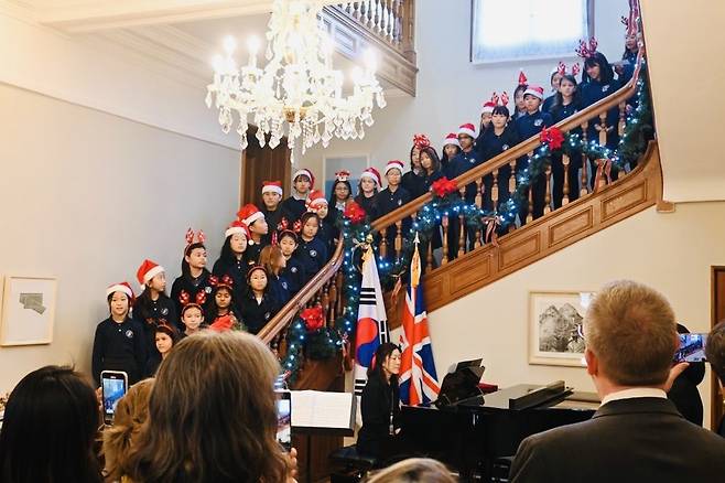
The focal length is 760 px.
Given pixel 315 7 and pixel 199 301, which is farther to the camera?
pixel 199 301

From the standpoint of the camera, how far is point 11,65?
579 centimetres

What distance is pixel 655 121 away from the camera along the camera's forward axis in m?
5.77

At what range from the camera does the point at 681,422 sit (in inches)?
62.4

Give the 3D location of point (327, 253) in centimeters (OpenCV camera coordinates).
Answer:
(-34, 11, 742)

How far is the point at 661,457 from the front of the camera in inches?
60.6

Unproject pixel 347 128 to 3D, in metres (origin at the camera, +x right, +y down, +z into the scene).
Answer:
(-0.10, -0.78, 5.25)

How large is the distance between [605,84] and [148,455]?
682 cm

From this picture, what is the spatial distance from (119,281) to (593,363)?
230 inches

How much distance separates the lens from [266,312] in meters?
6.64

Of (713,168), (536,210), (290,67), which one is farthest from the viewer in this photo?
(536,210)

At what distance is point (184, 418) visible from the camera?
1.46 m

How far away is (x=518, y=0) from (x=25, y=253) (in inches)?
252

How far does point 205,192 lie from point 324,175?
209 centimetres

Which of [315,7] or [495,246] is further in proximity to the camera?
[495,246]

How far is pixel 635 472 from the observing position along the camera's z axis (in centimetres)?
154

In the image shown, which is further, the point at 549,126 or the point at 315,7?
the point at 549,126

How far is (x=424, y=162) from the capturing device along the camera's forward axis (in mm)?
7703

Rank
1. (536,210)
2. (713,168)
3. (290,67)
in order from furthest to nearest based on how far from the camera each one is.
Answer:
(536,210) > (713,168) > (290,67)

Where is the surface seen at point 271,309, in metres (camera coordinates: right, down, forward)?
(-0.79, 0.59, 6.65)

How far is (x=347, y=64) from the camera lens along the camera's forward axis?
25.9 ft

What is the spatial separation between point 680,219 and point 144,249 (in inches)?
188

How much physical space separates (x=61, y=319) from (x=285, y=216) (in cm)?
245
